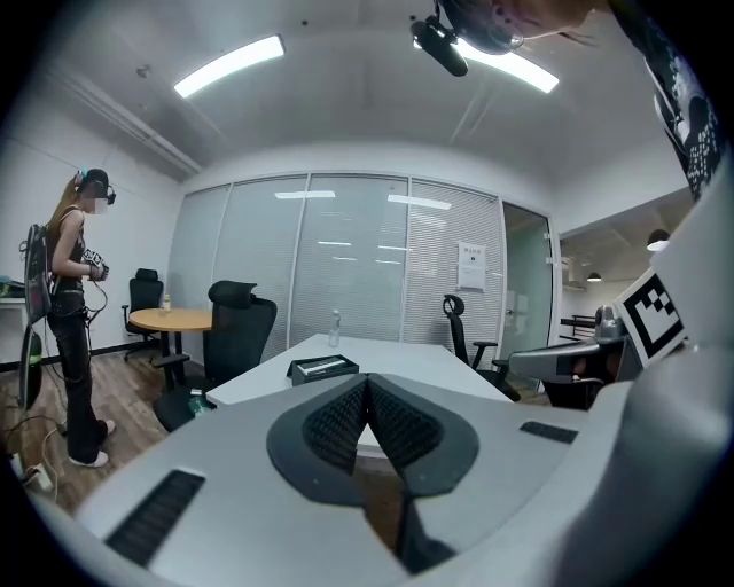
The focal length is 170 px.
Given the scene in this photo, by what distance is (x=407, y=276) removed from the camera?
5.241 ft

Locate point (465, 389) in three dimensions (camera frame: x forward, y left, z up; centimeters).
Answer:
(57.5, -39.7, -38.1)

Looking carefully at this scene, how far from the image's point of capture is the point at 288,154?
1.704 meters

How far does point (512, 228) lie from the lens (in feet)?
5.466

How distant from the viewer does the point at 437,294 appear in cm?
158.6

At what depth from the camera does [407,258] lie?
160.6 cm

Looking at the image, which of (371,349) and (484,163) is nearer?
(371,349)

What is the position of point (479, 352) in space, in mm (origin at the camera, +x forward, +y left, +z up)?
(1427, -1103, -572)

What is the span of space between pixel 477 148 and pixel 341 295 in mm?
2533

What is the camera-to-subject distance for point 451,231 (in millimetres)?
1602

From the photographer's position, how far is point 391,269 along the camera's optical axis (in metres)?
1.605

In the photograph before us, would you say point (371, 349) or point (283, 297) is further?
point (283, 297)

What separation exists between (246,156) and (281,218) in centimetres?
131.3

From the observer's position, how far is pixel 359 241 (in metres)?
1.627

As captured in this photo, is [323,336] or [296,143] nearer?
[323,336]

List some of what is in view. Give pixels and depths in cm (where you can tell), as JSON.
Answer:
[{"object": "round yellow table", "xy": [169, 318]}, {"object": "holder", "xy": [323, 368], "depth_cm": 52.7}, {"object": "clear bottle", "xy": [335, 327]}]

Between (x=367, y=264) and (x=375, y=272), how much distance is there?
0.108 meters

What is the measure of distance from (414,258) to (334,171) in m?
1.283
